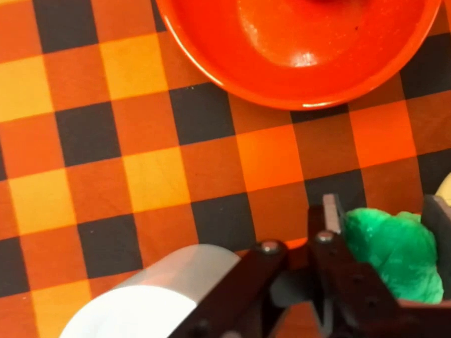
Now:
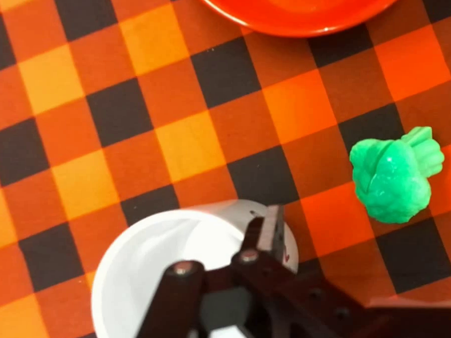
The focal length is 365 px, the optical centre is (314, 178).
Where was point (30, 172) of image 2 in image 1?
out of view
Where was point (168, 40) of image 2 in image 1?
[148, 70]
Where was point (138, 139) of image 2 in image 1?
[104, 164]
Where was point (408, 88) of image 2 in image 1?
[375, 157]
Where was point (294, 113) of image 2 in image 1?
[264, 163]
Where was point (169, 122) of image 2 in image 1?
[138, 152]
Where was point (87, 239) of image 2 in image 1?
[37, 257]
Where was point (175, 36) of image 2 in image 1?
[156, 68]
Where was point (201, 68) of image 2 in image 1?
[178, 104]
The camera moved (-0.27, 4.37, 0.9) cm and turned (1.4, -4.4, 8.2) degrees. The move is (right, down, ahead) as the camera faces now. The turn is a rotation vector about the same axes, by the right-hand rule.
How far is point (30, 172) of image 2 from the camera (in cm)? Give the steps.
In image 1: out of view, so can't triangulate
Depth ≈ 26.3 cm
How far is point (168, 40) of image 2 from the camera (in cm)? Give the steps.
In image 1: (148, 70)
Lens distortion: small
With the camera's turn undone = (148, 70) rotated by (-1.4, 4.4, -8.2) degrees = (169, 105)
Disparity in y = 105 − 40 = 65 px
Pixels from centre = 105 − 178 = -73 px
Depth = (focal length × move down − pixels from centre × move ahead) / disparity = (365 × 4.37 − (-73) × 0.9) / 65 = (1595.05 − (-65.7)) / 65 = 1660.75 / 65 = 25.6 cm
